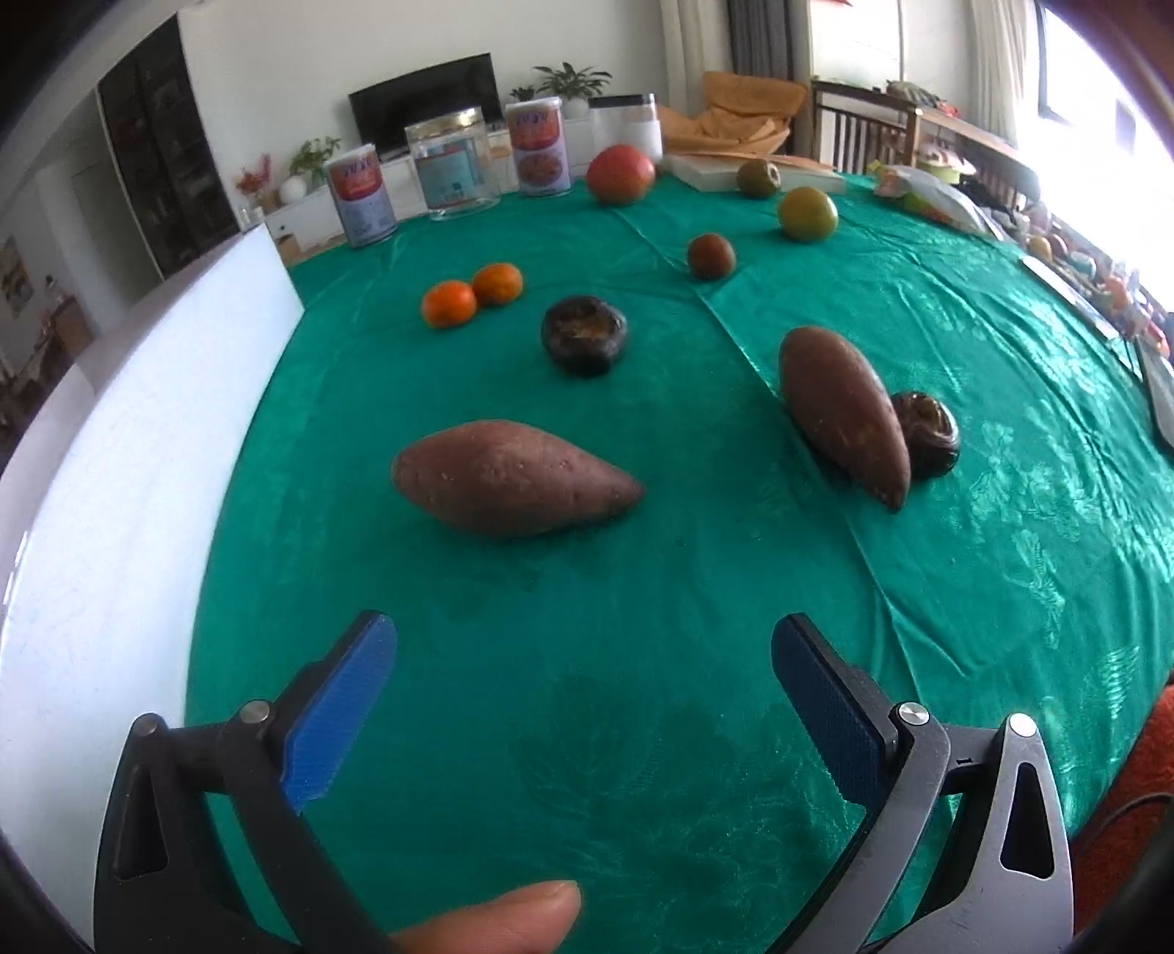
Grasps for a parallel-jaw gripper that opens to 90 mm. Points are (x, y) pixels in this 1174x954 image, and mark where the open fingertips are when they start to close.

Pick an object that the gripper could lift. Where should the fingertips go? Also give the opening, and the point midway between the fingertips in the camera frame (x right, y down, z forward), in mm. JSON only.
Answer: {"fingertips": [[524, 351], [651, 348]], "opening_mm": 64, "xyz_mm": [3, -67, 217]}

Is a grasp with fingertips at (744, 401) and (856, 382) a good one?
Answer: Yes

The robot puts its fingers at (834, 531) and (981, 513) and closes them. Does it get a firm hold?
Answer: No

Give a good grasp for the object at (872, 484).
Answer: [[756, 444], [901, 418]]

